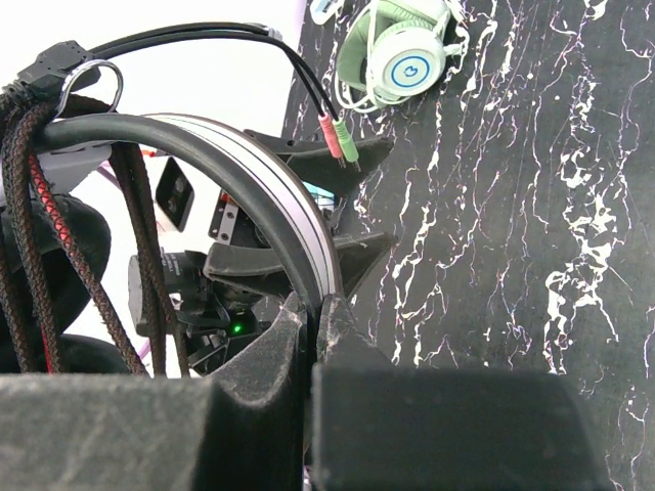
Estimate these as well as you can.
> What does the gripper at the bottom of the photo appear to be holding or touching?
A curved black and silvery band
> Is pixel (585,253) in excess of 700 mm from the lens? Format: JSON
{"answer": false}
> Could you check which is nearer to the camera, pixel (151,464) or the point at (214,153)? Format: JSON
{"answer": "pixel (151,464)"}
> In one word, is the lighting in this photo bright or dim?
Bright
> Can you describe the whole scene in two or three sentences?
A close-up robot camera view looks over a dark tabletop with white marbled veins, with dark gripper jaws at the bottom and a curved black and silvery band rising from between them. Pale green and white headphones rest near the top, close to thin leads with pink and green ends. Braided cables and dark robotic equipment fill the left side against a bright white background.
